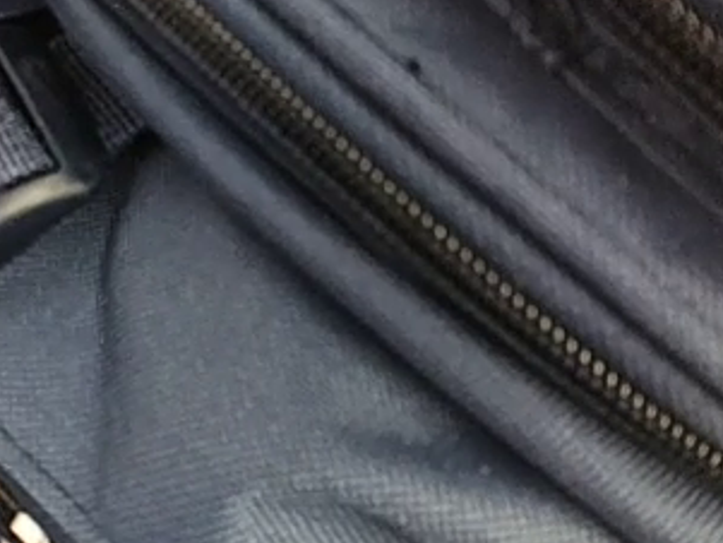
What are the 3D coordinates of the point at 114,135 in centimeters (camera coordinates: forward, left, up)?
(10.5, 3.3, 1.9)

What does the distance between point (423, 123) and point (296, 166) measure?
16mm

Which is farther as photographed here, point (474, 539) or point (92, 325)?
point (92, 325)

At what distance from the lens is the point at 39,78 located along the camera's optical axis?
0.343ft

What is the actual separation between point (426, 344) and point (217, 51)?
0.038 metres

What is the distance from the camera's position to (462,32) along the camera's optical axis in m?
0.076

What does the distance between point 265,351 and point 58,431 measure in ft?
0.093

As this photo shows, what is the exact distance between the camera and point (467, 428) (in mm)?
83

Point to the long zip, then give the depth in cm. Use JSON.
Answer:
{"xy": [359, 188], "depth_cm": 8.0}

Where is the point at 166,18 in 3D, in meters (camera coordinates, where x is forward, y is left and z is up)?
(0.085, 0.021, 0.028)

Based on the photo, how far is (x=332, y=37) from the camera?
3.01 inches

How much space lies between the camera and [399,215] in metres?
0.078

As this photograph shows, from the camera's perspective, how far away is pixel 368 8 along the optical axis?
78 millimetres

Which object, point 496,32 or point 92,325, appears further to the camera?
point 92,325

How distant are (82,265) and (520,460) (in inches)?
2.43

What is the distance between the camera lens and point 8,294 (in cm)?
10.0

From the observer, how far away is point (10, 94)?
0.334 feet

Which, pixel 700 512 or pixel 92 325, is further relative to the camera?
pixel 92 325
